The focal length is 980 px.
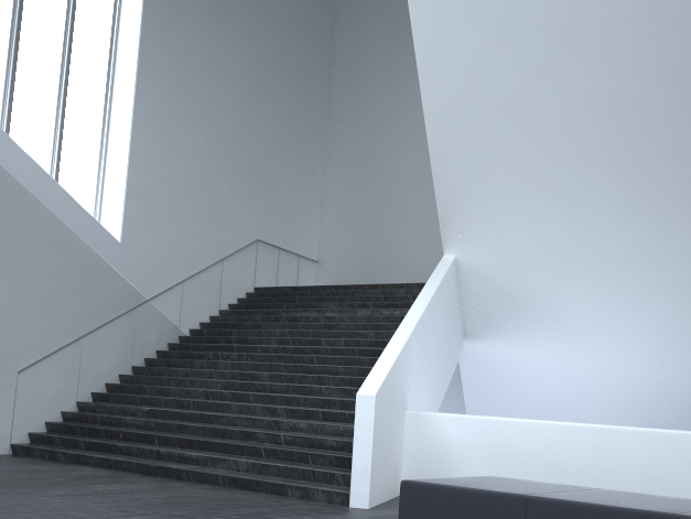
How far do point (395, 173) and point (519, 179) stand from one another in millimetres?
10246

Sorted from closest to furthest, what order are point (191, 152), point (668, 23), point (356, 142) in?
point (668, 23) < point (191, 152) < point (356, 142)

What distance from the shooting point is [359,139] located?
25.3m

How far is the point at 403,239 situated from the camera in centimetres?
2394

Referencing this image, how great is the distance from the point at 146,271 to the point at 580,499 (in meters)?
12.5

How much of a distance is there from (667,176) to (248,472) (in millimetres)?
6550

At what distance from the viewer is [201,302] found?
20.2 meters

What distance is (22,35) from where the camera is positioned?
16.2 metres

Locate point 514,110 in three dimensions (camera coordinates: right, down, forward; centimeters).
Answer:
(231, -203, 1340)

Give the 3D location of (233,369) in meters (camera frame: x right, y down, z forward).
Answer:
(-1.95, 1.91, 16.91)

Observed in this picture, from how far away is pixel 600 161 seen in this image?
13065 millimetres

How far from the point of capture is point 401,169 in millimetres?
24310

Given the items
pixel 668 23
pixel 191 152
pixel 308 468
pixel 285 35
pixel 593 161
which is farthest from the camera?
pixel 285 35

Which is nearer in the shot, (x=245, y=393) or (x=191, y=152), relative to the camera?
(x=245, y=393)

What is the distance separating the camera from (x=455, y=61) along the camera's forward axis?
44.1 ft

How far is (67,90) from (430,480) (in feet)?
38.5

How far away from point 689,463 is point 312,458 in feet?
14.7

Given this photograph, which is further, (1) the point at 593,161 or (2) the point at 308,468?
(1) the point at 593,161

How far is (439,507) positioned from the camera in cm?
778

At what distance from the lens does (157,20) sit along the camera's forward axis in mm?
18701

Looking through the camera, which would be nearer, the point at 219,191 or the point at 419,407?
the point at 419,407

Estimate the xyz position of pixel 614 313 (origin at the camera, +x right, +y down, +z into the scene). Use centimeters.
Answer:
(416, 84, 1510)

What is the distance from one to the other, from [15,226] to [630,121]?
9.22 meters
